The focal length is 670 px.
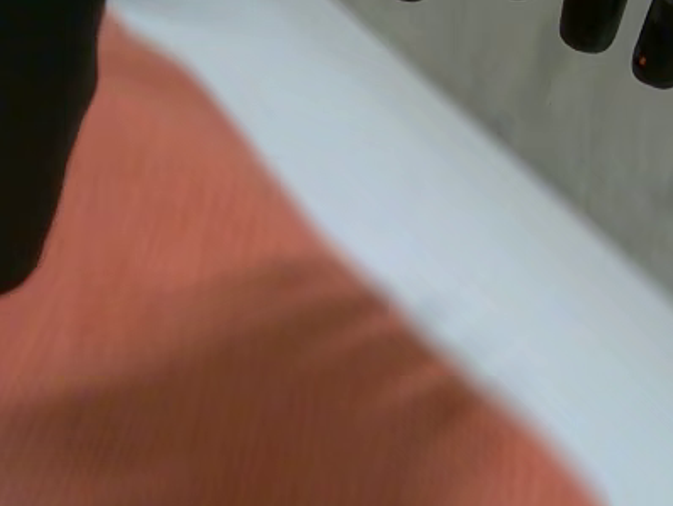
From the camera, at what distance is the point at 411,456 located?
24.1cm

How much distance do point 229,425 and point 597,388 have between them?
234 millimetres

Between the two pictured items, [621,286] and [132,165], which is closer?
[132,165]

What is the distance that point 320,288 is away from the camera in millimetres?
291

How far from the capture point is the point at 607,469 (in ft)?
0.990

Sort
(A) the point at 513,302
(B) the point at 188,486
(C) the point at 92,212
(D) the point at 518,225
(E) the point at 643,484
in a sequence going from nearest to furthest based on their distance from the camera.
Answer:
(B) the point at 188,486, (C) the point at 92,212, (E) the point at 643,484, (A) the point at 513,302, (D) the point at 518,225

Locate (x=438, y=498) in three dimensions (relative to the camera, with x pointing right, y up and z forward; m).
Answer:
(0.036, -0.086, 0.233)

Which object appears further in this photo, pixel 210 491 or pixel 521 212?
pixel 521 212

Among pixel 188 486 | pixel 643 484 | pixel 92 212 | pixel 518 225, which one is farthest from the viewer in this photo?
pixel 518 225

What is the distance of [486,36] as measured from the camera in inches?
26.19

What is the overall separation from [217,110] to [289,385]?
18.5 cm

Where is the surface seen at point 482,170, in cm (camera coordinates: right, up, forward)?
(12.5, 7.1, 56.2)

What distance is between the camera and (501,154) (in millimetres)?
642

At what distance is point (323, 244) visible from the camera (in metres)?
0.322

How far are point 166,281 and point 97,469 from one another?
80 mm

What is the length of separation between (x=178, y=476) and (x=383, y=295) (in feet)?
0.483

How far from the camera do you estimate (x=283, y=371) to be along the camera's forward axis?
0.240m

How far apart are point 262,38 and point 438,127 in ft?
0.584

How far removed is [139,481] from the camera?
183 millimetres

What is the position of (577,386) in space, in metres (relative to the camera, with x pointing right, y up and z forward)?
(0.128, -0.071, 0.348)

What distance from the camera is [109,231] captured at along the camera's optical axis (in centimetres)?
24.9

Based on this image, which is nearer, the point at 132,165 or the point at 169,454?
the point at 169,454

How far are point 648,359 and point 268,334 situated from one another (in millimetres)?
304
